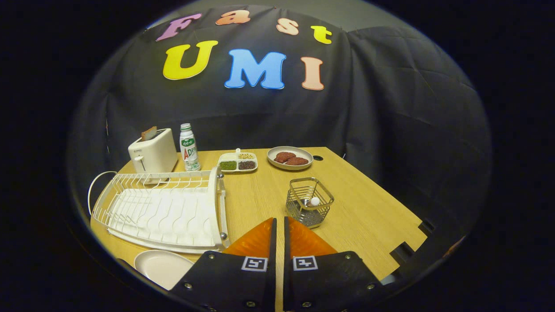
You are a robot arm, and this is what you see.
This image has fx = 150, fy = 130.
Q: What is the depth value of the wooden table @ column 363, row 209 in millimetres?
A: 185 millimetres
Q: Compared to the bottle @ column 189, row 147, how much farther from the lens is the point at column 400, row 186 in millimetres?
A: 132 millimetres
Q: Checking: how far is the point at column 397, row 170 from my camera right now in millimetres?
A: 381 millimetres
